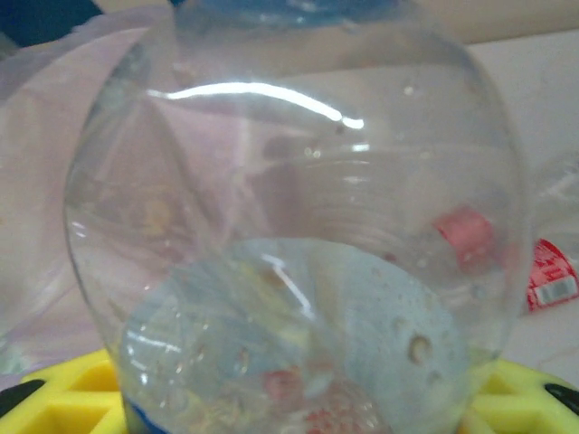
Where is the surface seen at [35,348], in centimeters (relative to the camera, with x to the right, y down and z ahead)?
(-19.5, 10.2, 27.2)

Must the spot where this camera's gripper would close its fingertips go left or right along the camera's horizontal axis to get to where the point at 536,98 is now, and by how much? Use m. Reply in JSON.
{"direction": "right", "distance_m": 0.309}

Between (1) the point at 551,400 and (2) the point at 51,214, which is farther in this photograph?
(2) the point at 51,214

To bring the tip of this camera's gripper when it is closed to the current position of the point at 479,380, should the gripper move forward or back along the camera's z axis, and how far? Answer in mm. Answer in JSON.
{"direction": "back", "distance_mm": 23}

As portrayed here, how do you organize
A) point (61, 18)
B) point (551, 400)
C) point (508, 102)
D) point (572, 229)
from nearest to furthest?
point (551, 400)
point (572, 229)
point (508, 102)
point (61, 18)

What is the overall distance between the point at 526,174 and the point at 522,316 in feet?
0.534

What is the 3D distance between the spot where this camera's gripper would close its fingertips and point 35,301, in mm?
285

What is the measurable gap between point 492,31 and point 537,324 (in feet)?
1.272

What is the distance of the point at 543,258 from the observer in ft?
1.069

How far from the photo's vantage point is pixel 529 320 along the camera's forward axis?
0.362 metres

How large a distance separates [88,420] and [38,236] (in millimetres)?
296

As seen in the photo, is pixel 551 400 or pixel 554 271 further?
pixel 554 271

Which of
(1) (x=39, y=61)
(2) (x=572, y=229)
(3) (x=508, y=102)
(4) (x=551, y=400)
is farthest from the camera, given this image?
(3) (x=508, y=102)

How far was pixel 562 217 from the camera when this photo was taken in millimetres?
384

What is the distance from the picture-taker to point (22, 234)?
286 millimetres

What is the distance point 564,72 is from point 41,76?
22.29 inches

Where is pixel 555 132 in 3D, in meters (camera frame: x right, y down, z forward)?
(0.318, -0.101, 0.418)

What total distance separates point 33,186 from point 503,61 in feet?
1.845

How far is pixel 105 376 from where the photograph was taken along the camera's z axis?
70 mm

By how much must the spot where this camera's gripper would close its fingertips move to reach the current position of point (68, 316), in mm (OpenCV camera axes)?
(-189, 52, 207)

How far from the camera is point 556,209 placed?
38.9cm

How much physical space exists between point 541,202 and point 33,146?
50.7cm

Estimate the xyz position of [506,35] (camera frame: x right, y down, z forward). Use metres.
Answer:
(0.304, -0.253, 0.490)

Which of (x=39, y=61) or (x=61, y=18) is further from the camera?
(x=61, y=18)

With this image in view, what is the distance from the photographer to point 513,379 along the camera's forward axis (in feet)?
0.213

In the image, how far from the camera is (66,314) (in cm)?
30.1

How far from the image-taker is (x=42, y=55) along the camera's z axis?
10.62 inches
